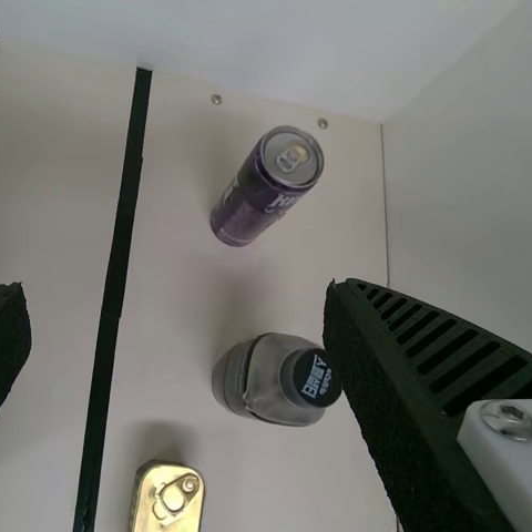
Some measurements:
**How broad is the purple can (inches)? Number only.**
2.1

